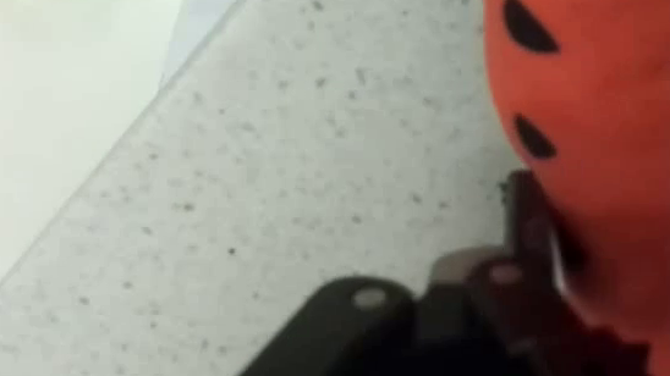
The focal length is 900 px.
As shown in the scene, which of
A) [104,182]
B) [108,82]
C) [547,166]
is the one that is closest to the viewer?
[547,166]

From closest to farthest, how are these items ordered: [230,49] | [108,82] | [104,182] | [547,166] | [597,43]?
[597,43], [547,166], [230,49], [104,182], [108,82]

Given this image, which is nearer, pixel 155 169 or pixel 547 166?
pixel 547 166

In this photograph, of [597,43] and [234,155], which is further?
[234,155]

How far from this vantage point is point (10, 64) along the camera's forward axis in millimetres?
394

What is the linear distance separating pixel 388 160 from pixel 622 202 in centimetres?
6.7

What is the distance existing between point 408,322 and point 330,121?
79 millimetres

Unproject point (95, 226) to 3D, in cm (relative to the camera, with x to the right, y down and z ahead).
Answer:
(-5.2, 0.8, 21.8)

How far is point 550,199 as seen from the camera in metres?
0.146

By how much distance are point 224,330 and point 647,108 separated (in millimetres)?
131

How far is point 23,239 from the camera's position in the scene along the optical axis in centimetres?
43.7

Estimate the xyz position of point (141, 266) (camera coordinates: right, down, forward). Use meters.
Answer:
(-0.043, 0.018, 0.220)

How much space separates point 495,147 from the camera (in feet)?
0.605

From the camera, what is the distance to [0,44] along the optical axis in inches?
15.35

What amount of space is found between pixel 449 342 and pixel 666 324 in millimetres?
46

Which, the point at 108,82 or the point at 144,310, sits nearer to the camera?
the point at 144,310

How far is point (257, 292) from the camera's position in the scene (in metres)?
0.217

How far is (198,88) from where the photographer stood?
0.194 meters

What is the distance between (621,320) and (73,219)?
0.420 ft

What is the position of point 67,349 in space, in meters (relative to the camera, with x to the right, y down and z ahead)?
(-0.063, 0.038, 0.237)

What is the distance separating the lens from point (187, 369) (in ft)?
0.762

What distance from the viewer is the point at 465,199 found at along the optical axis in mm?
192

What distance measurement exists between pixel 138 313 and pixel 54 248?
2.4 centimetres
